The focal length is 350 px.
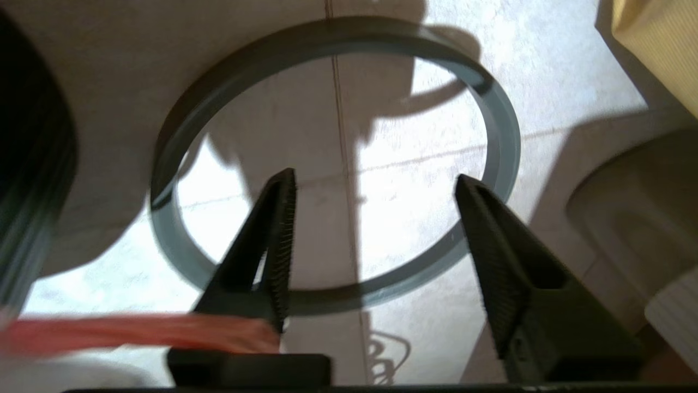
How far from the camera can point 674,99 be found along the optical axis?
27.4 centimetres

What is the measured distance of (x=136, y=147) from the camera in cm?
21.1

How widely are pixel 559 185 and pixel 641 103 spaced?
0.087 m

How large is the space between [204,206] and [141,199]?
0.135ft

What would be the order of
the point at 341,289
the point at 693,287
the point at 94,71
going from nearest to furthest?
the point at 94,71
the point at 693,287
the point at 341,289

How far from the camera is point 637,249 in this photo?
0.270 meters

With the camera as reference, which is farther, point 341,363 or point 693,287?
point 341,363

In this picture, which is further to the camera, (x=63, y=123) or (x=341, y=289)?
(x=341, y=289)

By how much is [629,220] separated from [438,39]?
0.221 metres

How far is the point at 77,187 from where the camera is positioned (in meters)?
0.222

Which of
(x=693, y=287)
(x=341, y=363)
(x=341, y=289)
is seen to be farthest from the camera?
(x=341, y=363)

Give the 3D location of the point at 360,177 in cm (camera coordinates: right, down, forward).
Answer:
(0.9, -1.6, 26.1)

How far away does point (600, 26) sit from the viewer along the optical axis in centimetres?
21.4

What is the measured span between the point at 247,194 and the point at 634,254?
0.302 metres

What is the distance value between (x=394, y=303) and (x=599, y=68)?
29.7 centimetres

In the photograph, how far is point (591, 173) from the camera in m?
0.307

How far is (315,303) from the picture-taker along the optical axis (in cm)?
34.3

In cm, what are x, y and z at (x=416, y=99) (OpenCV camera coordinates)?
(4.4, -6.4, 22.4)

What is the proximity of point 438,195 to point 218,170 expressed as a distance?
0.176 meters

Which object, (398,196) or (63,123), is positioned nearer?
(63,123)

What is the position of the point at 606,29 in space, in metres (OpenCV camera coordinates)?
(0.163, -0.107, 0.217)

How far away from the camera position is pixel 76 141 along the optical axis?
19.8 cm

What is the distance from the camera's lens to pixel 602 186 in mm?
294
